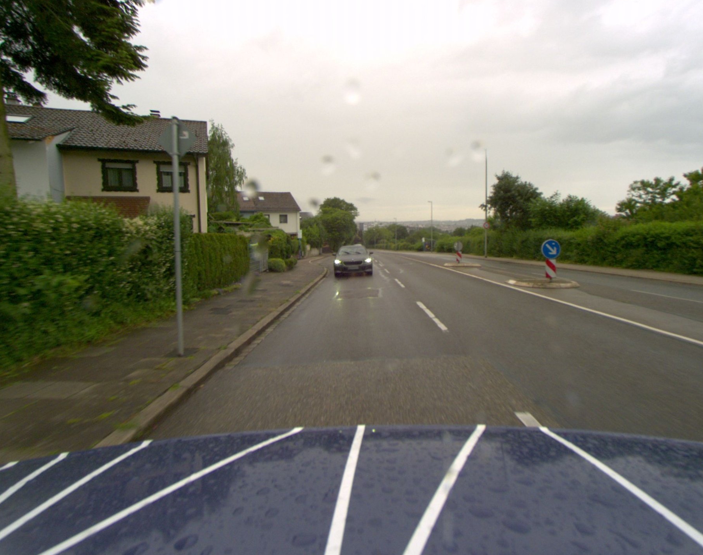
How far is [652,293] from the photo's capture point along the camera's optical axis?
35.2 ft

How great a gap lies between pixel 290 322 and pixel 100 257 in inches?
145

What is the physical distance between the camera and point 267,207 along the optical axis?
48814 mm

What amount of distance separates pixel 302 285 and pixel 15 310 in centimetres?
987

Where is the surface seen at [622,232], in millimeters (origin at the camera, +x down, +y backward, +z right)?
(-2332, -17488, 13777)

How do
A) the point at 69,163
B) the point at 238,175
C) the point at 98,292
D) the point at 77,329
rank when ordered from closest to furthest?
the point at 77,329, the point at 98,292, the point at 69,163, the point at 238,175

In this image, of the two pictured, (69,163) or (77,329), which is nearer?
(77,329)

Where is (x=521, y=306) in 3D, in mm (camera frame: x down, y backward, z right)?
(688, -8583, 4141)

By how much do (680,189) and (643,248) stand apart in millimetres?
11676

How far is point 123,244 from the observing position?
6253mm

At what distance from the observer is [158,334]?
21.4ft

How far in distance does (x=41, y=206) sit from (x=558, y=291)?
1215cm

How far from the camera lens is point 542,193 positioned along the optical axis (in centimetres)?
3028

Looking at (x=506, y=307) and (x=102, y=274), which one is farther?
(x=506, y=307)

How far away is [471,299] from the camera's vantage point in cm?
989

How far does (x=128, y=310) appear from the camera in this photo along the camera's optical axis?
6625 millimetres

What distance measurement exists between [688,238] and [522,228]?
677 inches

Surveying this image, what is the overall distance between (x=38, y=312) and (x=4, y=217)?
4.04 ft

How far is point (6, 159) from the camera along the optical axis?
9.55m

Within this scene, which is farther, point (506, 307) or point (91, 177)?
point (91, 177)

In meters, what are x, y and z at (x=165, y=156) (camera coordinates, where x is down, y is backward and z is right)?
(-1.55, -4.46, -2.35)

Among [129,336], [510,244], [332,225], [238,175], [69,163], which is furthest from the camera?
[332,225]

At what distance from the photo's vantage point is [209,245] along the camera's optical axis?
1029 cm
